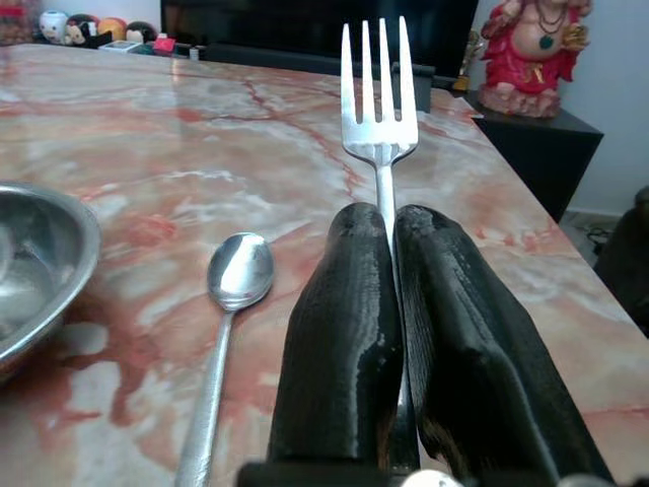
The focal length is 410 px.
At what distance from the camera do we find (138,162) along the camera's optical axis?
37.0 centimetres

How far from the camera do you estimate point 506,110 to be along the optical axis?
48.61 inches

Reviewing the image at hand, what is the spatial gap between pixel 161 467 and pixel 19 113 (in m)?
0.47

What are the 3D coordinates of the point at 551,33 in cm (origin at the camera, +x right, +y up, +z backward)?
(64.6, 58.5, -116.6)

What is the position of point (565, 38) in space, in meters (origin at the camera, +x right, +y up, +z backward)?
(0.692, 0.577, -1.175)

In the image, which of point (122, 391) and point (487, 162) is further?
point (487, 162)

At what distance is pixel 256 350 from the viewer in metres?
0.20

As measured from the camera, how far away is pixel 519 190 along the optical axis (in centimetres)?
40.3

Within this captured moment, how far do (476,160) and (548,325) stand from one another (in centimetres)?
27.2

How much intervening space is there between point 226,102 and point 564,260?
0.45 meters

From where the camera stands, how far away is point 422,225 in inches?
3.19

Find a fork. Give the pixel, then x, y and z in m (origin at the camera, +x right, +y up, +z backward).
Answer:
[380,134], at (0.017, 0.031, -0.124)

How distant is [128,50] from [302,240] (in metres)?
1.18

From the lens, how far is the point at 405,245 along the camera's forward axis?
0.267 ft

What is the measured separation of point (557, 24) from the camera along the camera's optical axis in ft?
3.81

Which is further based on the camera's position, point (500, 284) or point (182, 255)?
point (182, 255)

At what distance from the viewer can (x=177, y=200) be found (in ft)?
1.05

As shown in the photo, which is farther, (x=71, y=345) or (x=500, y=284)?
(x=71, y=345)
